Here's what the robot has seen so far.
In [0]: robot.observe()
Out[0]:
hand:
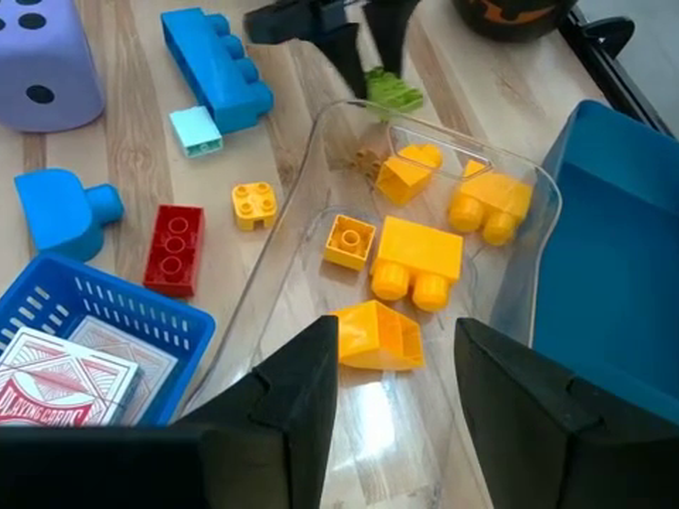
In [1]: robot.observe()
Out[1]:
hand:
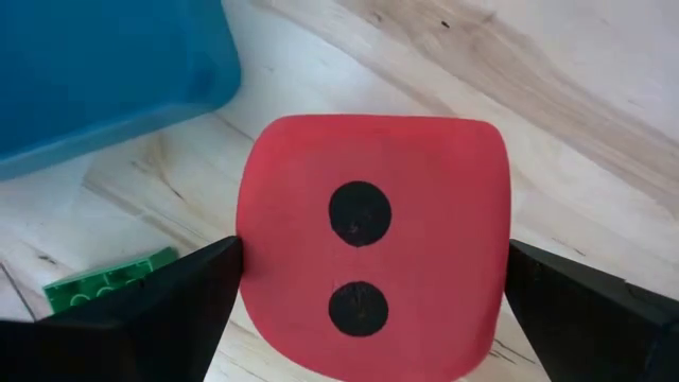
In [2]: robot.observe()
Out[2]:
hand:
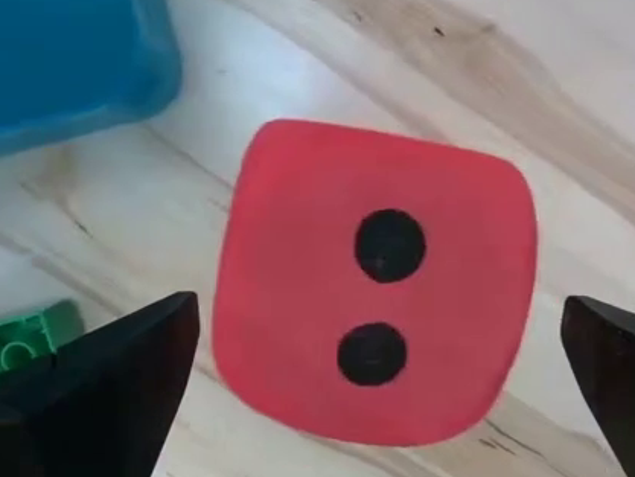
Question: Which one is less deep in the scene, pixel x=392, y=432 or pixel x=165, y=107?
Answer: pixel x=392, y=432

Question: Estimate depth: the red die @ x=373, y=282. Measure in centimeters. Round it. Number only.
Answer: 12

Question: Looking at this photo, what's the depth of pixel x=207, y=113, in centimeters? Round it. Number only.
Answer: 20

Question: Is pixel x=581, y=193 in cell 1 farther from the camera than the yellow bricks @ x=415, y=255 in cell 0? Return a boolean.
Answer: False

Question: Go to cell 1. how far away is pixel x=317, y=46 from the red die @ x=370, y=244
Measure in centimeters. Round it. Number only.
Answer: 12

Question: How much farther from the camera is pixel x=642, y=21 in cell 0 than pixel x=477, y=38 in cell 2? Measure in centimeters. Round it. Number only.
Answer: 235

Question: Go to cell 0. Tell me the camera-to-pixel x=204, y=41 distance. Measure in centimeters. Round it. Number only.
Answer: 42

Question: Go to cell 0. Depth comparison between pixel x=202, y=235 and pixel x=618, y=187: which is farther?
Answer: pixel x=618, y=187

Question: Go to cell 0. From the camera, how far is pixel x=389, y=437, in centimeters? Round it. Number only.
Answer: 31

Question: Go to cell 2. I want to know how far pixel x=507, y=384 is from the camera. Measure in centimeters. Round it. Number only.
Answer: 21

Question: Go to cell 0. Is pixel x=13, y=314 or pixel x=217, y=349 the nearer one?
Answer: pixel x=13, y=314

